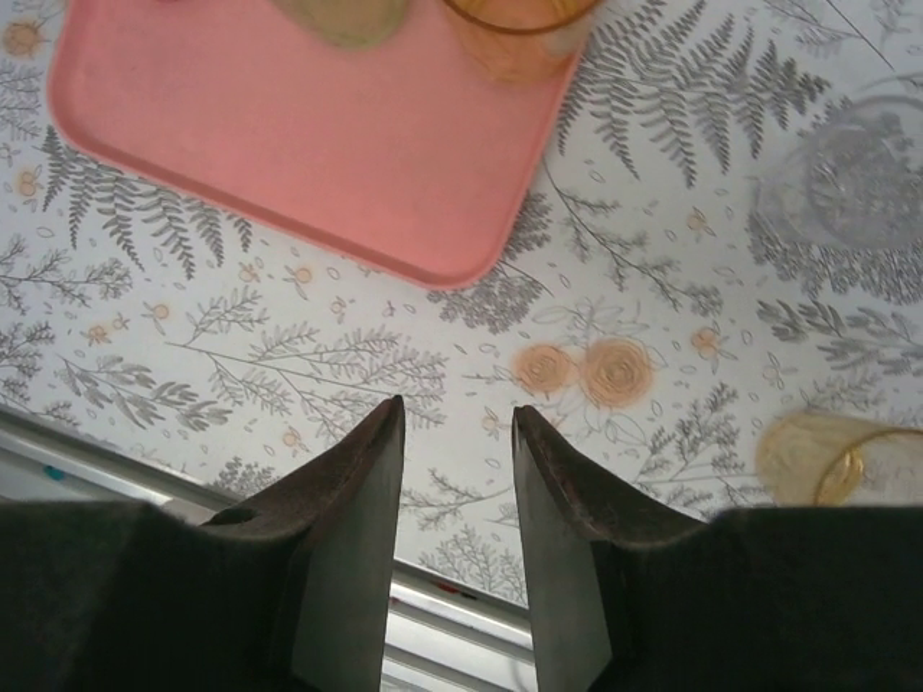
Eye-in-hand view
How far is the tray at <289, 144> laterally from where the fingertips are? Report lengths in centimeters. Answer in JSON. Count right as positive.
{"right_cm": -9.7}
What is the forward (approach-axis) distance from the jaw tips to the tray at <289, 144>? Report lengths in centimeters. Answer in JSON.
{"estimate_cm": 20.7}
